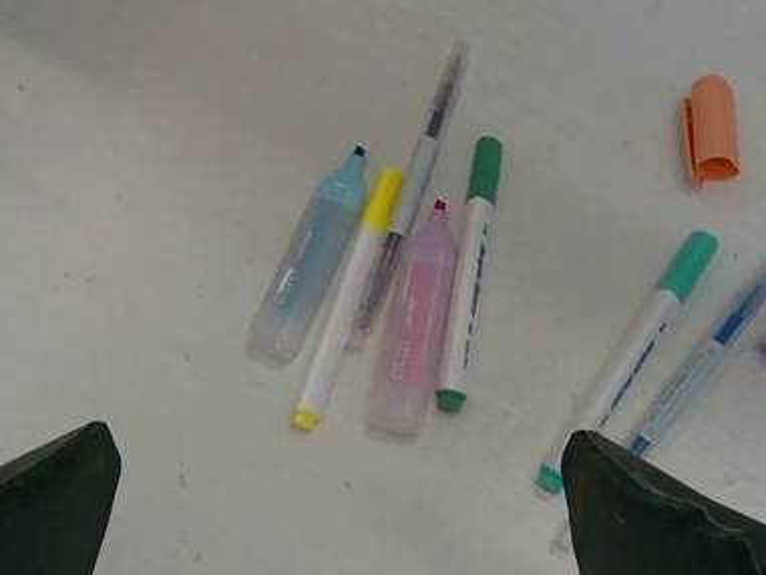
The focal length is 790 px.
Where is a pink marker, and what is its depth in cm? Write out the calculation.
Pixel: (403, 389)
Edges: (394, 431), (446, 205)
Span in pixels = sqrt((446 - 394)^2 + (431 - 205)^2) = 232 px
True span: about 10.2 cm
Distance = focal length * true span / span in pixels = 790 * 10.2 / 232 = 34.7 cm
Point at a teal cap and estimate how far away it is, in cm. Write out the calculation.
Pixel: (698, 250)
Edges: (672, 291), (709, 234)
Span in pixels = sqrt((709 - 672)^2 + (291 - 234)^2) = 68 px
True span: about 2.8 cm
Distance = focal length * true span / span in pixels = 790 * 2.8 / 68 = 32.5 cm
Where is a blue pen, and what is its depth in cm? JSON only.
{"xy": [662, 415], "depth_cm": 30.6}
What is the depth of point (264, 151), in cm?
38.1
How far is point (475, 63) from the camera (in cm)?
36.9
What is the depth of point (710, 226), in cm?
32.8
